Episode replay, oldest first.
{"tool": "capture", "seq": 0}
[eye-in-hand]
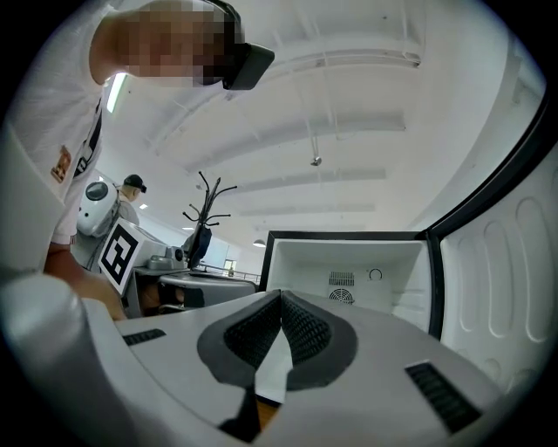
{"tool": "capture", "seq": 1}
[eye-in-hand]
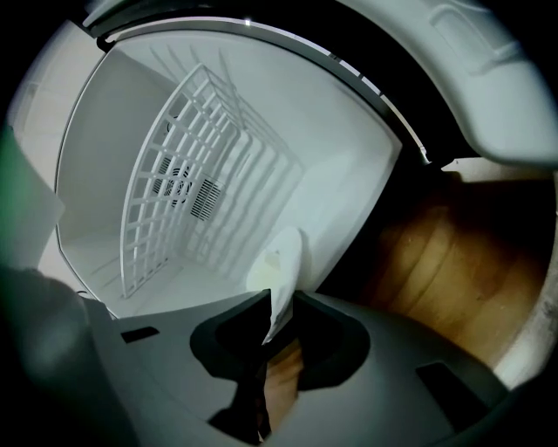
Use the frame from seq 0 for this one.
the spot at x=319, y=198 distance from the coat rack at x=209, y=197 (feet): 12.5
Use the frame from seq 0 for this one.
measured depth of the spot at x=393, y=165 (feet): 8.7
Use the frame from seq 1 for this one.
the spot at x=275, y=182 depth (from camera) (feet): 0.9
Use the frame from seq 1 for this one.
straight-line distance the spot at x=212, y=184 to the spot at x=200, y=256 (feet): 0.6
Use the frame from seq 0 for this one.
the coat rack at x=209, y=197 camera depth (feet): 3.7
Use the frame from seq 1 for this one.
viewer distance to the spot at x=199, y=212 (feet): 0.9
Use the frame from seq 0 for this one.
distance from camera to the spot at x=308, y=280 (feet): 1.7
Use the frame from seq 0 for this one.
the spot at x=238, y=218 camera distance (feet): 20.7
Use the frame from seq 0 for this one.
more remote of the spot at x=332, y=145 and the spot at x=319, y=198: spot at x=319, y=198
